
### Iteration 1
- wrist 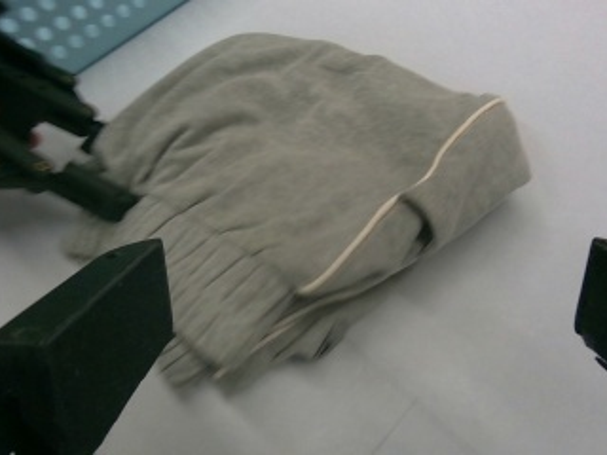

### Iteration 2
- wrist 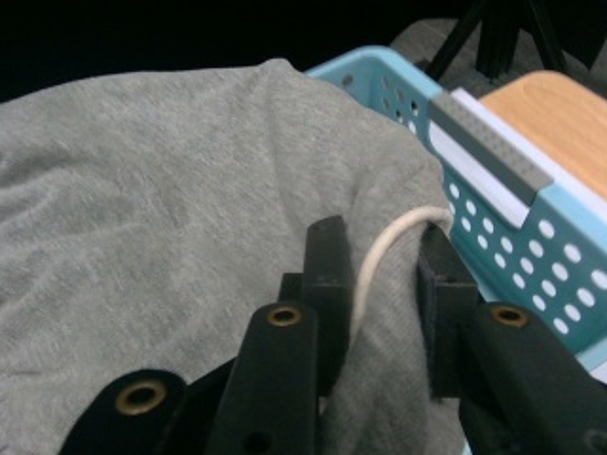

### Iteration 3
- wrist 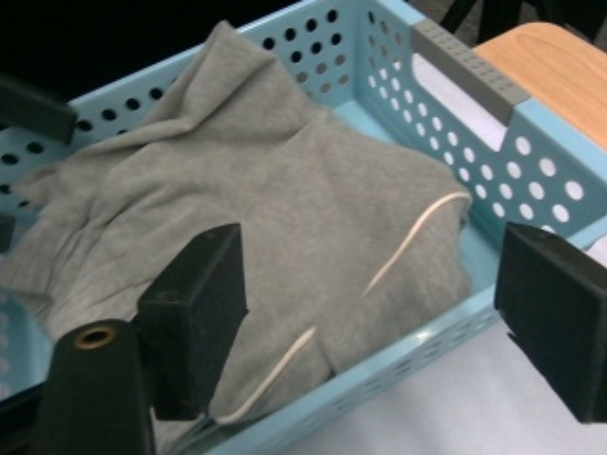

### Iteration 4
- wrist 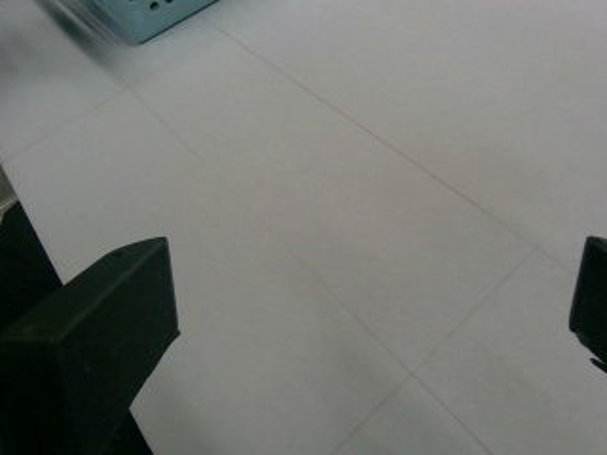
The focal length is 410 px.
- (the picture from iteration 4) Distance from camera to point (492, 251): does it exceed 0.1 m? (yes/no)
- yes
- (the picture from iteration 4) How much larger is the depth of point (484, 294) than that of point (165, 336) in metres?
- ~0.115 m
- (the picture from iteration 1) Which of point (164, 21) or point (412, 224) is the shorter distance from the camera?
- point (412, 224)
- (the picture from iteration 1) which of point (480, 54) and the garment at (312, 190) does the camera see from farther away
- point (480, 54)
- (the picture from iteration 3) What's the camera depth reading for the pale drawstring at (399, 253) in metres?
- ~0.162 m
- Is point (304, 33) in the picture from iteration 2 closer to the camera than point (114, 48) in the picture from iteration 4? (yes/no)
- no
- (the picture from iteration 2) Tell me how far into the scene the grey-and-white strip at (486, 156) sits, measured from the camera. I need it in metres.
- ~0.194 m
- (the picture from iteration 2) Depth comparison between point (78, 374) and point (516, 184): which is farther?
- point (516, 184)
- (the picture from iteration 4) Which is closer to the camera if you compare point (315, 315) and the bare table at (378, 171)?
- point (315, 315)
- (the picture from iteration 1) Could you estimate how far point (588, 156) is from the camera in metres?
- ~0.217 m
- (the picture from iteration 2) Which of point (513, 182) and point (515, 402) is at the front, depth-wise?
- point (515, 402)
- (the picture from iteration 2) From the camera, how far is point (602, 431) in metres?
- ~0.046 m
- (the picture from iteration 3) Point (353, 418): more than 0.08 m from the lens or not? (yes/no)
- yes
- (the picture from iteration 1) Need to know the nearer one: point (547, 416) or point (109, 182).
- point (547, 416)
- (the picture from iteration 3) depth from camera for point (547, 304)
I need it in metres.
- ~0.078 m
